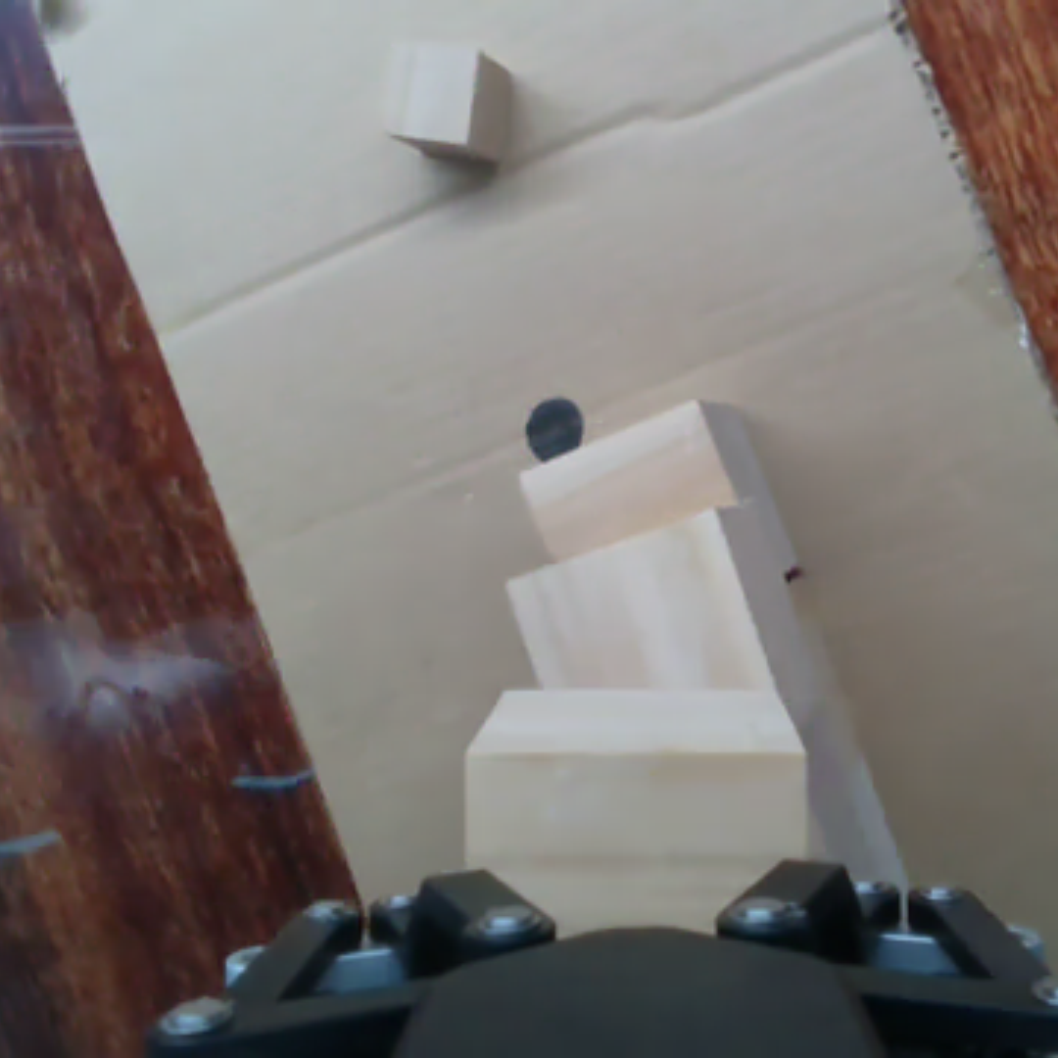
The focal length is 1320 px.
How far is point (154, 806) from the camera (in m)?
0.514
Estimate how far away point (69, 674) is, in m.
0.519
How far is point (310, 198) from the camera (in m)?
0.475
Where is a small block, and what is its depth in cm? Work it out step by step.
Pixel: (451, 86)
Opposite edges: (390, 96), (510, 106)
Apparent span = sqrt((510 - 390)^2 + (106 - 96)^2) = 120 px
Actual span ≈ 3.9 cm
Depth = focal length * actual span / apparent span = 1320 * 3.9 / 120 = 42.9 cm
